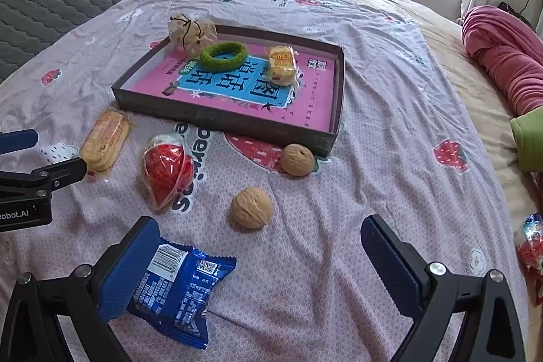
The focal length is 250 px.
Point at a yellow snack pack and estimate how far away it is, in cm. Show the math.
Pixel: (282, 64)
Edges: (268, 66), (296, 66)
Size in pixels = 296 − 268 = 28 px
Real size ≈ 4.0 cm
Depth = focal length × real size / size in pixels = 250 × 4.0 / 28 = 35.7 cm
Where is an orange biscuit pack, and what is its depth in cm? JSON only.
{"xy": [104, 141], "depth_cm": 22.4}
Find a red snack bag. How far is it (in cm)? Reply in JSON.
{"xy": [166, 173], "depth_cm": 18.7}
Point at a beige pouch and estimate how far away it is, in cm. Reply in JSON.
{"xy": [192, 32], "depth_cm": 36.5}
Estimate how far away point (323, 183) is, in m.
0.239
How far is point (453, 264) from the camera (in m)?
0.164
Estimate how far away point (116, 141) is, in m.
0.239
